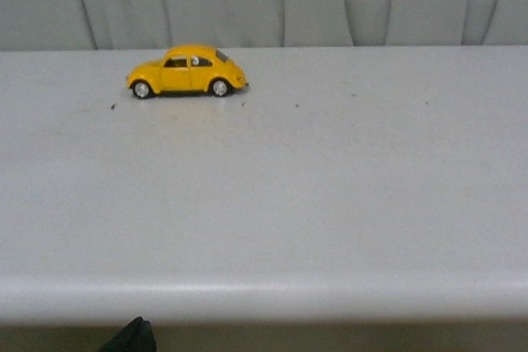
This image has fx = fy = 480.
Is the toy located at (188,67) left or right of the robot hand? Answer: left
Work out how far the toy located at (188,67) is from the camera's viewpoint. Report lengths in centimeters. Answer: 47.1
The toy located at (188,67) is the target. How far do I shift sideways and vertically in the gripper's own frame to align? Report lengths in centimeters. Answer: left: 10.7; down: 4.1
